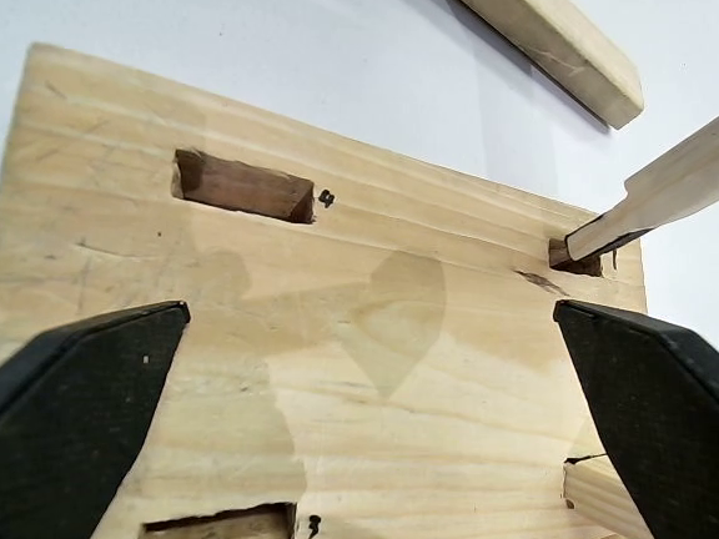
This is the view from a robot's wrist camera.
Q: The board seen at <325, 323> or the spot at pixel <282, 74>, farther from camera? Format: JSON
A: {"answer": "spot at pixel <282, 74>"}
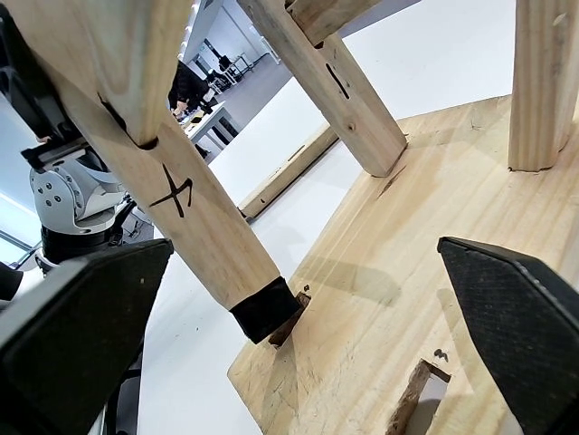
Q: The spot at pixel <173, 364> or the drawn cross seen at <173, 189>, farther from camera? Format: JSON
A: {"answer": "spot at pixel <173, 364>"}
